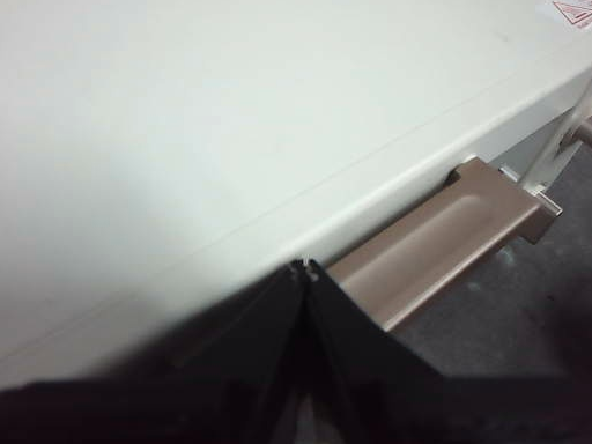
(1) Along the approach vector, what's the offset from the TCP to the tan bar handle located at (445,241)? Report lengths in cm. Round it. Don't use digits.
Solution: four centimetres
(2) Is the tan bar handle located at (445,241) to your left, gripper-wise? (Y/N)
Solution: N
